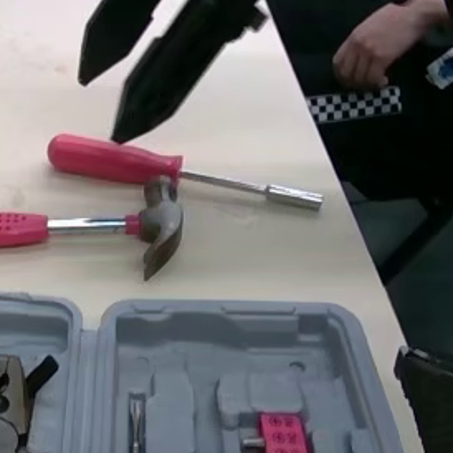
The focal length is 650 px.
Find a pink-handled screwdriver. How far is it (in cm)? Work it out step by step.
Pixel: (73, 156)
Edge pixels: (48, 150), (322, 200)
Apparent size = √((322 - 48)² + (200 - 150)²) = 279 px
Real size ≈ 16.5 cm
Depth = focal length · real size / apparent size = 650 · 16.5 / 279 = 38.4 cm
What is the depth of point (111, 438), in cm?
24.4
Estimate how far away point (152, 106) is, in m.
0.324
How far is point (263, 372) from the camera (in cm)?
27.9
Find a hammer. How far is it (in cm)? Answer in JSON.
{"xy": [157, 224], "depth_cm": 34.8}
